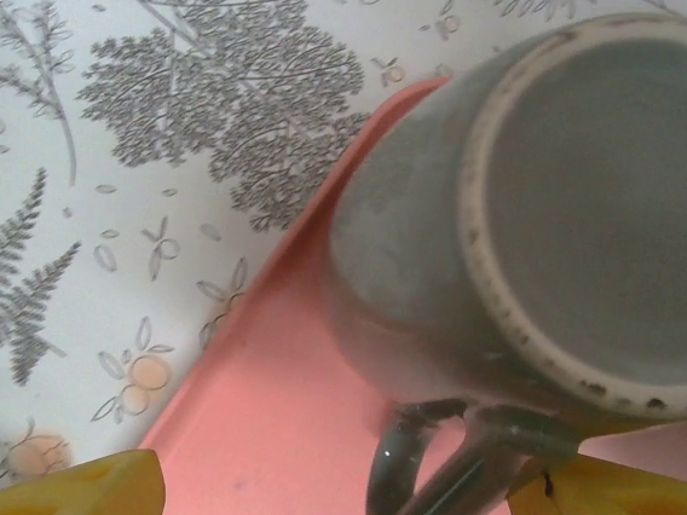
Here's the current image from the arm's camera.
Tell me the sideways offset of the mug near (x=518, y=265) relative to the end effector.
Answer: Right 2.2 cm
